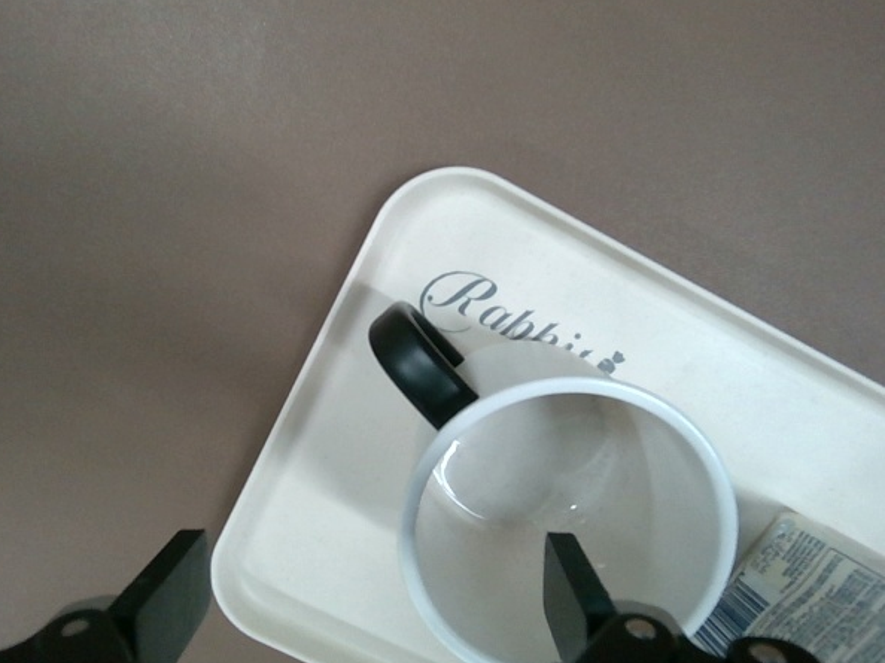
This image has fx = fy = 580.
Question: Is the black loop handle at <416, 358> within 3 cm of the gripper's fingertips by straight-line distance? (yes/no)
Answer: no

Question: Will the fingertips go beyond the milk at <811, 599> if the gripper is pushed forward 7 cm? (yes/no)
Answer: yes

Question: On which side of the gripper's jaws does the milk at <811, 599> appear in the photo, left or right?
Answer: right

Question: To reach the black loop handle at <416, 358>, which vertical direction in the picture must the milk at <811, 599> travel?
Answer: up

